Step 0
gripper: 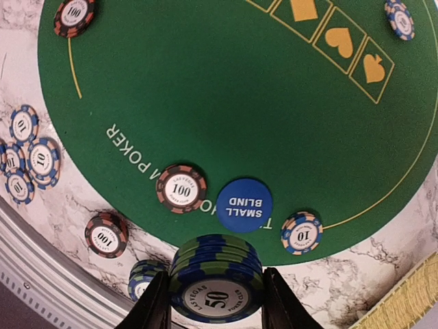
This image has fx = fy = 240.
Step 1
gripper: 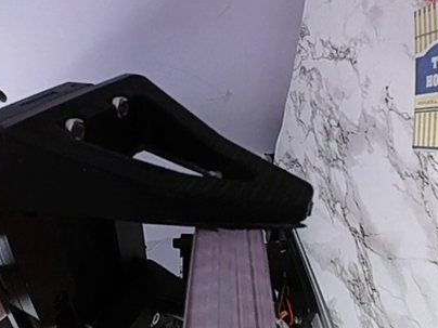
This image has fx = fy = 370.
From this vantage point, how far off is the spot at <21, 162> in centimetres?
about 9.1 centimetres

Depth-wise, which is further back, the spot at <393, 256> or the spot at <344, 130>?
the spot at <344, 130>

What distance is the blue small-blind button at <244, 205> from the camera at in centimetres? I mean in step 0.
about 19.5 centimetres

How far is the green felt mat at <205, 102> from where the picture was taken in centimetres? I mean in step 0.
about 18.1 centimetres

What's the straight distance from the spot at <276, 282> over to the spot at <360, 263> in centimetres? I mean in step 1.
about 17.2 centimetres

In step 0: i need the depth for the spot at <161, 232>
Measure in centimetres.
about 19.9 centimetres

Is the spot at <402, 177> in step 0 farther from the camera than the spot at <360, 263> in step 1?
no

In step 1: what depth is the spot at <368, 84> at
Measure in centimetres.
about 30.5 centimetres

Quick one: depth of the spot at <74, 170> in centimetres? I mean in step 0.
about 18.7 centimetres

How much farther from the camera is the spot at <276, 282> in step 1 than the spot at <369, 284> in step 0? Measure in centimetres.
21.9 centimetres

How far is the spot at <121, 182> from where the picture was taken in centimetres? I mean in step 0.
about 18.9 centimetres

